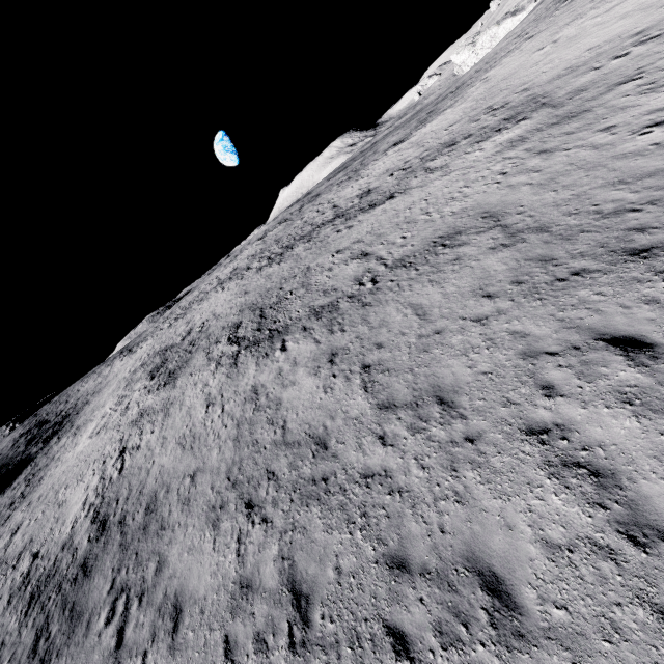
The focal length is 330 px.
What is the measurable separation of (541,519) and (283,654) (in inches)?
227

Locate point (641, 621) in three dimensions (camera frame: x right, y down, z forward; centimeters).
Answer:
(427, 400, 458)

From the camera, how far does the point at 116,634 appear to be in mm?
9570

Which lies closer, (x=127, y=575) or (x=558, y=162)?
(x=127, y=575)

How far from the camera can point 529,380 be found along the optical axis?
8016mm

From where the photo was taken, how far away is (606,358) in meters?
7.35

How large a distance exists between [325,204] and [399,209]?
22.9 meters

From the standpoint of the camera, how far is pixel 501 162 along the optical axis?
17250mm

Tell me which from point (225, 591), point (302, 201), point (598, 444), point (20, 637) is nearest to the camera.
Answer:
point (598, 444)

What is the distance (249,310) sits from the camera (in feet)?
86.3

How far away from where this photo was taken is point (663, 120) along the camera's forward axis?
462 inches

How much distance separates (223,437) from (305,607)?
820 centimetres

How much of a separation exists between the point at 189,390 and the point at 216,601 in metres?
14.1

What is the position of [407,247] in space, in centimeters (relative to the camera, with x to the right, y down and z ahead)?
(386, -434, 1705)

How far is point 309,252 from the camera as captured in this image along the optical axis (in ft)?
92.7

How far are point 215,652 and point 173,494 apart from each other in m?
6.71

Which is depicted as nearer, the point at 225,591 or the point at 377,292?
the point at 225,591

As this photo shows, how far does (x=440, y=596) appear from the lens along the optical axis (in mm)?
6020

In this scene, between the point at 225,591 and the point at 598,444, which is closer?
the point at 598,444

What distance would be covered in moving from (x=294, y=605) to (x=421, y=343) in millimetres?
7828

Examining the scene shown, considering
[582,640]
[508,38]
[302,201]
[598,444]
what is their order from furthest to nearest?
1. [302,201]
2. [508,38]
3. [598,444]
4. [582,640]

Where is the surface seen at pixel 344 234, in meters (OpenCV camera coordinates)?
(0.99, -7.42, 25.39)

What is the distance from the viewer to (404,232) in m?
18.6
